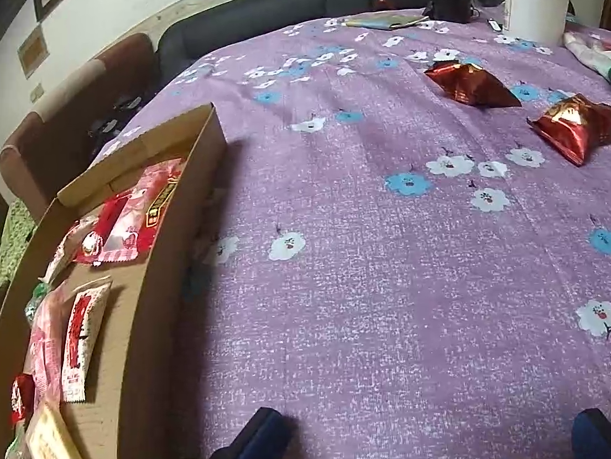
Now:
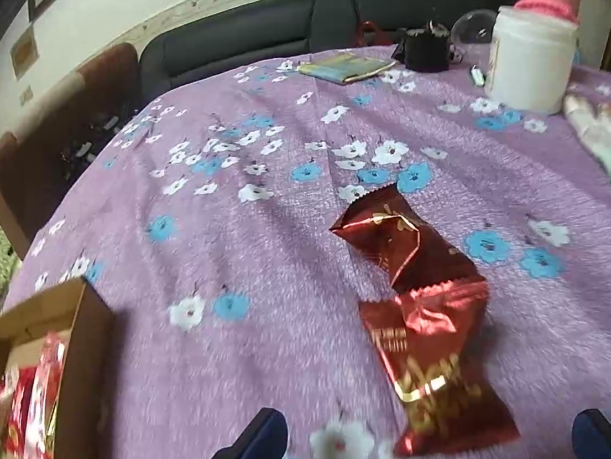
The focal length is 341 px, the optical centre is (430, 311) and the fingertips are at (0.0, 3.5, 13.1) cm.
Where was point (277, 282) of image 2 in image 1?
[385, 103]
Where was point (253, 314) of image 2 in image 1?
[368, 119]
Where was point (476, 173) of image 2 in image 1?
[509, 65]
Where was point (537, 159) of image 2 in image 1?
[548, 60]
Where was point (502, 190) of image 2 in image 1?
[527, 74]
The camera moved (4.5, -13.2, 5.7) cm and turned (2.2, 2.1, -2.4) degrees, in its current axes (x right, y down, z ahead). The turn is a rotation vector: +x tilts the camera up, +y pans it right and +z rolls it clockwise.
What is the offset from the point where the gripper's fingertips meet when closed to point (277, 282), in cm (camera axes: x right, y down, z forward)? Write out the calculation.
Match in image 1: (385, 103)
Lens distortion: too large to triangulate
Estimated depth ≈ 16.7 cm
Right of the camera ≈ -8.0 cm
Down from the camera ≈ -1.5 cm
From the fingertips = (right, down, depth) - fingertips = (-8.0, -1.5, 16.7) - (0.0, 3.5, 13.1) = (-8.0, -5.0, 3.6) cm
Would the fingertips close on that exact spot? no
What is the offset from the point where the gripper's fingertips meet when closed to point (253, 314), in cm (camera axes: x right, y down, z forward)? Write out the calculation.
Match in image 1: (368, 119)
Lens distortion: too large to triangulate
Estimated depth ≈ 15.7 cm
Right of the camera ≈ -9.0 cm
Down from the camera ≈ 0.1 cm
From the fingertips = (right, down, depth) - fingertips = (-9.0, 0.1, 15.7) - (0.0, 3.5, 13.1) = (-9.0, -3.4, 2.6) cm
Would the fingertips close on that exact spot? no
